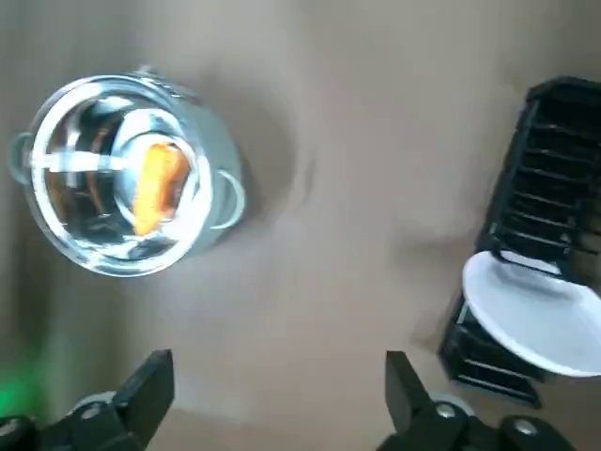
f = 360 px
measured fingertip distance to the white plate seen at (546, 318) = 42.0 centimetres
